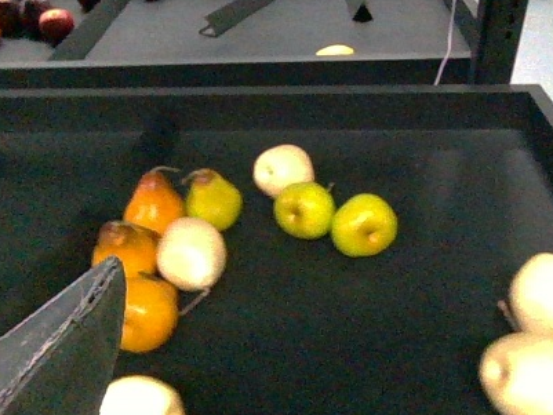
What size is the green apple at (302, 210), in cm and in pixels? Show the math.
Physical size ≈ 7.6 cm
Opposite edges: (273, 210), (334, 210)
Size in the image = 334 − 273 = 61 px
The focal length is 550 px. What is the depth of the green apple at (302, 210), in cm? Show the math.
Depth = focal length × physical size ÷ size in the image = 550 × 7.6 ÷ 61 = 68.5 cm
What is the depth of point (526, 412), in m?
0.44
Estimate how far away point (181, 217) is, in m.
0.67
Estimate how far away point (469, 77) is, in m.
0.92
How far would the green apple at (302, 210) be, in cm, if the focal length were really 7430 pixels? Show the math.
Depth = focal length × physical size ÷ size in the image = 7430 × 7.6 ÷ 61 = 925.7 cm
